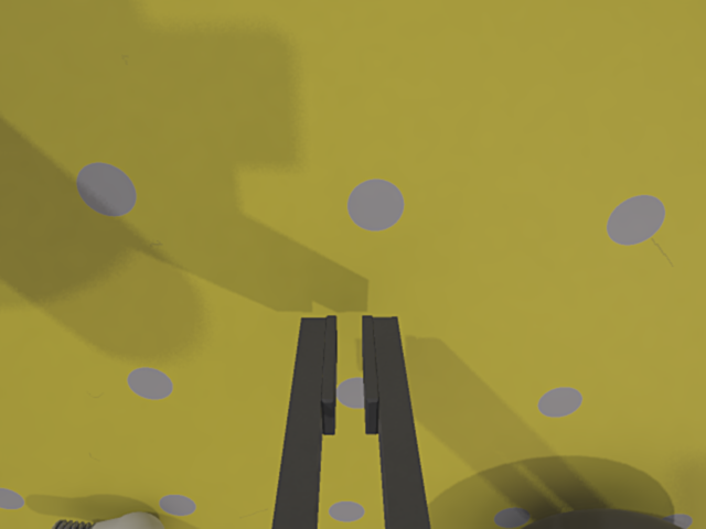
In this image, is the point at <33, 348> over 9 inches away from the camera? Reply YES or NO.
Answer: NO
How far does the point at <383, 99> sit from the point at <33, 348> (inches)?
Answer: The straight-line distance between the point at <33, 348> and the point at <383, 99> is 4.3 inches.
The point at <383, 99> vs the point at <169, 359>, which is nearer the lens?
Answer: Comparing the point at <383, 99> with the point at <169, 359>, the nearer to the camera is the point at <383, 99>.
